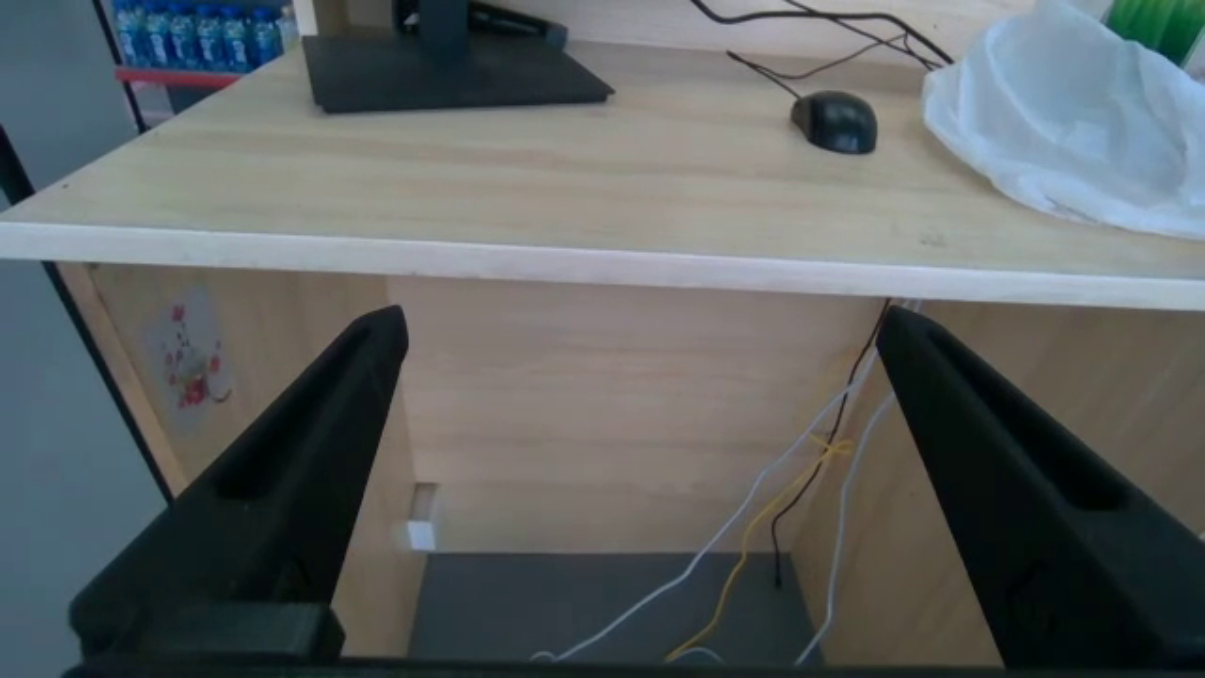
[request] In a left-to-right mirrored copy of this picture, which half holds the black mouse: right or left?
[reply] Left
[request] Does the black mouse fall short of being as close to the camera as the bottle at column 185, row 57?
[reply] No
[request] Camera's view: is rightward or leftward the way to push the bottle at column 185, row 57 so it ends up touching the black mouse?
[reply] Rightward
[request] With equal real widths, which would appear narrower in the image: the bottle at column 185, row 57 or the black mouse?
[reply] The bottle
